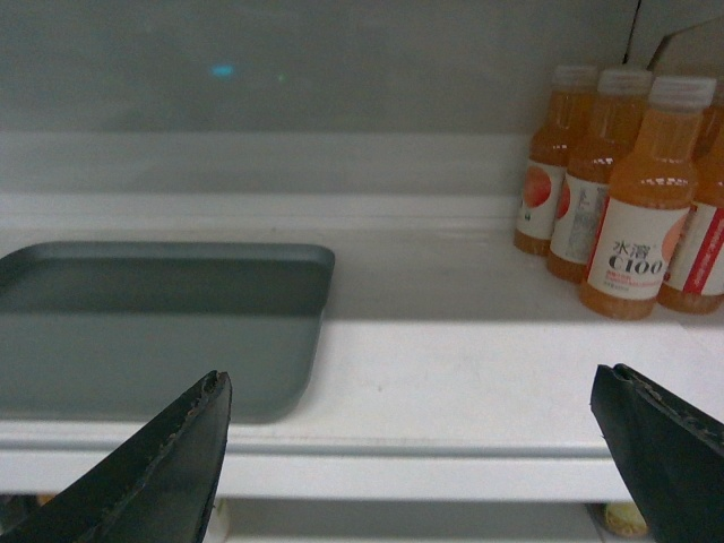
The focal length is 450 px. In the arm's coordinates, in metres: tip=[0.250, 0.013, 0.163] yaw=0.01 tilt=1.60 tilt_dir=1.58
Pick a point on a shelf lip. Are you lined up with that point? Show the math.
Shelf lip: at (453, 464)
Going straight down, the gripper lands: below the image
Gap right in the image ≈ 0.037 m
Gap up in the image ≈ 0.112 m
Image right, in the arm's axes = (cos(yaw), sin(yaw)) = (cos(0.01), sin(0.01)) = (1.000, 0.010)
Image up, in the arm's axes = (-sin(yaw), cos(yaw)) = (-0.010, 1.000)
Move = gap right * image right + gap up * image up = 0.037 * (1.000, 0.010) + 0.112 * (-0.010, 1.000) = (0.036, 0.112) m
New position = tip + move = (0.250, 0.013) + (0.036, 0.112) = (0.286, 0.125) m
Length of the move = sqrt(0.036^2 + 0.112^2) = 0.118 m
Lined up (within 0.02 m)? 0.118 >= 0.02, so no
